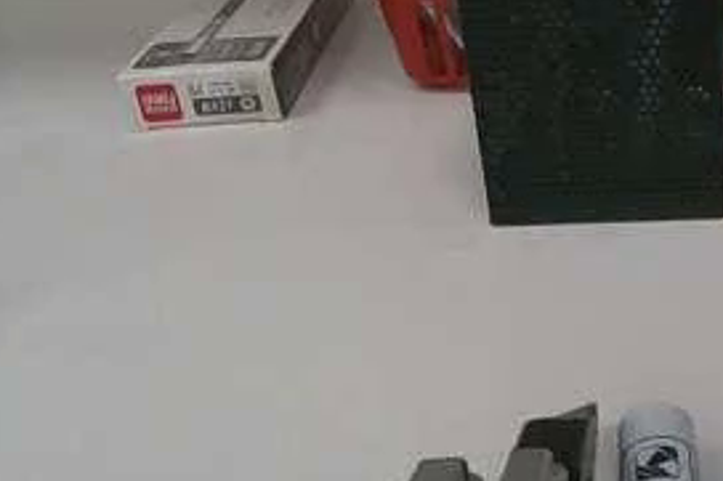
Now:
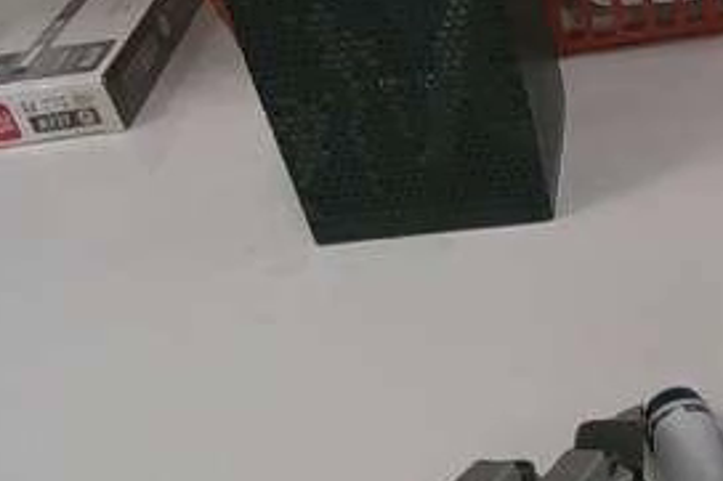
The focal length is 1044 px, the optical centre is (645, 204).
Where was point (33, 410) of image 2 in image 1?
[225, 351]
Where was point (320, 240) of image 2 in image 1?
[496, 221]
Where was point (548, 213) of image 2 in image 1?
[722, 211]
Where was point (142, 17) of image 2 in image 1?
[301, 18]
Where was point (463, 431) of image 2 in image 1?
[667, 392]
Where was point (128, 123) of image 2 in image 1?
[285, 113]
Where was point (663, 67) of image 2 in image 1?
out of view
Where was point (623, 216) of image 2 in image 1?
out of view
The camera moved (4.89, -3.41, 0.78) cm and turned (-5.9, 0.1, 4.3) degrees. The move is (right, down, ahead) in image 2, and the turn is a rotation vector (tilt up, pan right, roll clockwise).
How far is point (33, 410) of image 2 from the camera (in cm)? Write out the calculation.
Match in image 1: (225, 351)
Lens distortion: small
With the camera's turn undone = (225, 351) rotated by (5.9, -0.1, -4.3) degrees = (235, 273)
Parallax in x = 235 - 33 = 202 px
Pixels from centre = 235 - 645 = -410 px
Depth = (focal length × move right - pixels from centre × move ahead) / parallax = (1044 × 4.89 - (-410) × 0.78) / 202 = (5105.16 - (-319.8)) / 202 = 5424.96 / 202 = 26.9 cm
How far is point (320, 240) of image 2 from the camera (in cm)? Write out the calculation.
Match in image 1: (496, 221)
Lens distortion: small
With the camera's turn undone = (496, 221) rotated by (5.9, -0.1, -4.3) degrees = (491, 125)
Parallax in x = 491 - 320 = 171 px
Pixels from centre = 491 - 645 = -154 px
Depth = (focal length × move right - pixels from centre × move ahead) / parallax = (1044 × 4.89 - (-154) × 0.78) / 171 = (5105.16 - (-120.12)) / 171 = 5225.28 / 171 = 30.6 cm
